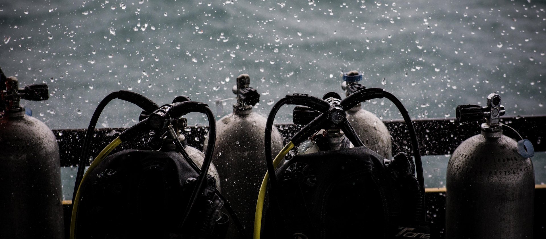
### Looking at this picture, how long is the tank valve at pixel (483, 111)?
Roughly 10cm at its longest.

